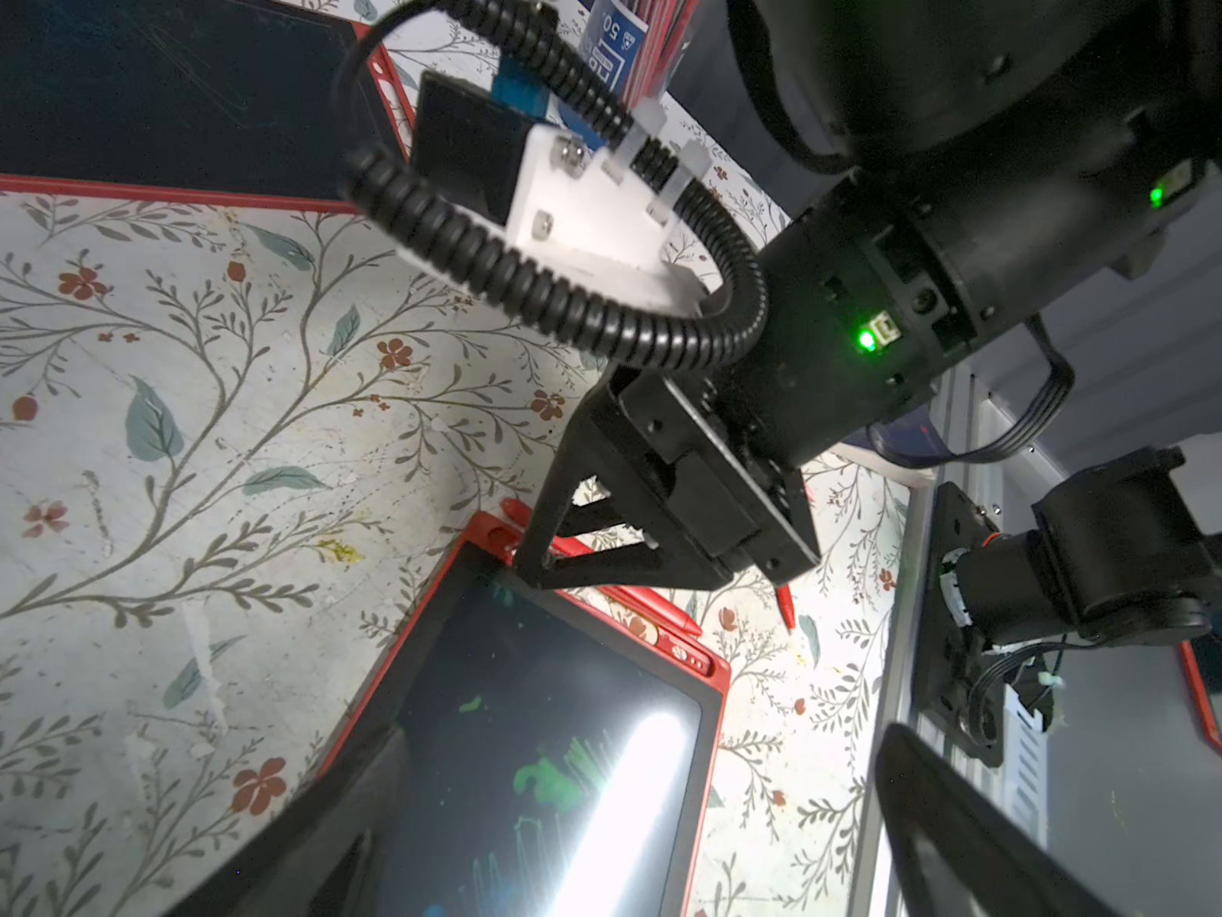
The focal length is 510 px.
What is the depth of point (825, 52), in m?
0.086
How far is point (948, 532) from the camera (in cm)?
39.3
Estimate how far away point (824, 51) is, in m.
0.086
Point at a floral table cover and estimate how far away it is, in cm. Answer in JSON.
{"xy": [218, 418], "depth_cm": 19.3}
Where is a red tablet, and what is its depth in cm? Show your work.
Location: (559, 717)
Endpoints: (374, 674), (691, 871)
Size in the image = √((691 − 374)² + (871 − 674)²) = 373 px
Actual size ≈ 14.4 cm
Distance from the camera = focal length × actual size ÷ size in the image = 510 × 14.4 ÷ 373 = 19.7 cm
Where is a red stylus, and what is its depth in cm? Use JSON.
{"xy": [661, 606], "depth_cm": 25.0}
